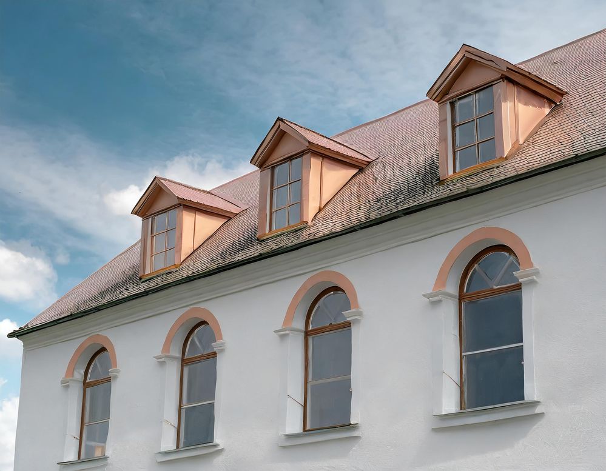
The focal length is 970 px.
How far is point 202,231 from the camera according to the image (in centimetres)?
1941

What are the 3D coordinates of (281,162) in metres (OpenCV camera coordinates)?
(-0.38, -1.32, 17.50)

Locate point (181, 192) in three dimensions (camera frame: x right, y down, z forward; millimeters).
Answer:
(-2440, -866, 19531)

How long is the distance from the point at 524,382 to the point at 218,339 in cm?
628

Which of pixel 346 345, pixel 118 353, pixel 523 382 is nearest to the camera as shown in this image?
pixel 523 382

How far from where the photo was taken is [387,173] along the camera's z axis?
16.6 metres

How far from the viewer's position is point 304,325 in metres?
15.8

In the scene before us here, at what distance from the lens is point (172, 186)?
19.7 m

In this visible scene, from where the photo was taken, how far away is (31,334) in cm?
2125

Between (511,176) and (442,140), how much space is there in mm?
2179

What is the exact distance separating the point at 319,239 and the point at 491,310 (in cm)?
322

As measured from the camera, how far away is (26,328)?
69.8ft

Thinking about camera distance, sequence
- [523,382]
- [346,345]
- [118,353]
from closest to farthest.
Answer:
[523,382] → [346,345] → [118,353]

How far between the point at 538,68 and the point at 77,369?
1090 centimetres

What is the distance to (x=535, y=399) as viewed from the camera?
39.5 feet

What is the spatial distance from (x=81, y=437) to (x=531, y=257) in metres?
10.8

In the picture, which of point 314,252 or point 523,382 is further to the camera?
point 314,252

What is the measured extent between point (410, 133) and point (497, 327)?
5994 mm

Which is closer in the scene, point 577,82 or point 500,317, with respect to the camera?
point 500,317

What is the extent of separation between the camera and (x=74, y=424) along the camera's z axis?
19.7 m

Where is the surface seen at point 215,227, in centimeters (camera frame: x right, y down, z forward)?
(-178, -17, 1962)

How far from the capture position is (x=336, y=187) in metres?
17.2

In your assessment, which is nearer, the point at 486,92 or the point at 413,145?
the point at 486,92
